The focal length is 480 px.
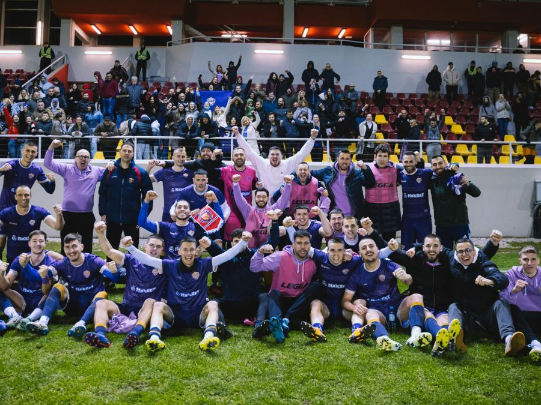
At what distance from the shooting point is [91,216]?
7973mm

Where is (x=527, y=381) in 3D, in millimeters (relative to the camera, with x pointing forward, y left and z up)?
(4705, -2451, -1712)

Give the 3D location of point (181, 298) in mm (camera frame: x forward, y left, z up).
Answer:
(5853, 1093, -1184)

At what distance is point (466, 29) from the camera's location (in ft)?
74.6

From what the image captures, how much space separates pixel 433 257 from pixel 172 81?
631 inches

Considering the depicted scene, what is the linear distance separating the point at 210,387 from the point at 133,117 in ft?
38.2

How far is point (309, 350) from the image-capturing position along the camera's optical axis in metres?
5.34

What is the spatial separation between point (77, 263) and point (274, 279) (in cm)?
256

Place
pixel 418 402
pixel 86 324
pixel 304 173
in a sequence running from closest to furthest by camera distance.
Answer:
pixel 418 402, pixel 86 324, pixel 304 173

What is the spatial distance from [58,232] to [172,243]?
8065mm

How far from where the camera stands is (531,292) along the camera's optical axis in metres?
5.84

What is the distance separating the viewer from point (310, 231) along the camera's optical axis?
7327mm

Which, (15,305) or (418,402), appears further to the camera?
(15,305)

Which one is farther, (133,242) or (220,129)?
(220,129)

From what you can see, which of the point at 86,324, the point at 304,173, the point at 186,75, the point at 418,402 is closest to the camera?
the point at 418,402

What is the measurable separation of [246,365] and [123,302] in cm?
199

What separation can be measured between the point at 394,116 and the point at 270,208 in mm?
11159

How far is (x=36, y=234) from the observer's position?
6069 mm

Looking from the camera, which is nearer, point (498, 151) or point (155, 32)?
point (498, 151)

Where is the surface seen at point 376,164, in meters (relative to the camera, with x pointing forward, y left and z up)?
(8.21, -1.79, 0.64)

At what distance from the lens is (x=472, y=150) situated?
14.3 meters

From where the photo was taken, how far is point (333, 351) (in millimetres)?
5301

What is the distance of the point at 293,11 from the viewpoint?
21935 millimetres
